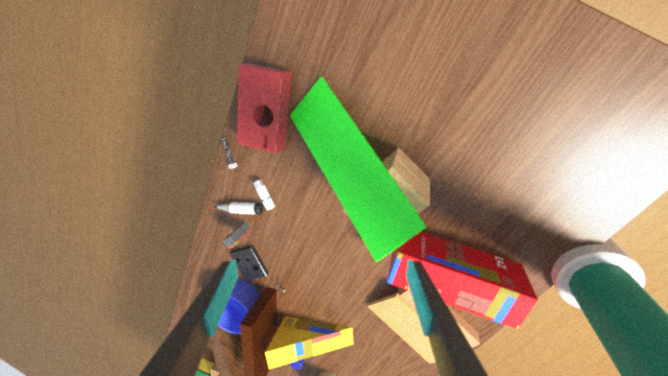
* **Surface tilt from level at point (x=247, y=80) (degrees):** 0°
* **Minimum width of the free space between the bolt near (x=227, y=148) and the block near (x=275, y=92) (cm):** 3.3 cm
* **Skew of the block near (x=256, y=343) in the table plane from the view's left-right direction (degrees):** 86°
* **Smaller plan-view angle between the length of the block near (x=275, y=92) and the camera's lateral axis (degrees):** 80°
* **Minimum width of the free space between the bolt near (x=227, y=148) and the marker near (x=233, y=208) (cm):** 6.0 cm
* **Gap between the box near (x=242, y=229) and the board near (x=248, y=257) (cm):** 2.5 cm
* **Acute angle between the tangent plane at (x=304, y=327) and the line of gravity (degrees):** 0°
